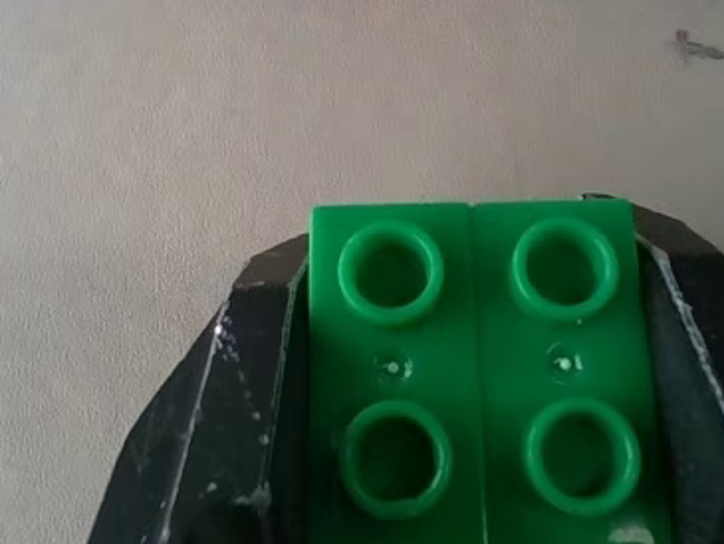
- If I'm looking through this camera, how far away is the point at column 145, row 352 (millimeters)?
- 112 mm
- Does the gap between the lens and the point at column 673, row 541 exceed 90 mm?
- nope
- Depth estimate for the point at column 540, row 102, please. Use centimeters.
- 12.2 cm
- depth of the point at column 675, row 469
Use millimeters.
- 70 mm
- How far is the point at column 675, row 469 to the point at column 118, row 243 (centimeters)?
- 8.4 cm
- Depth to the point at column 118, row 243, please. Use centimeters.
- 11.9 cm
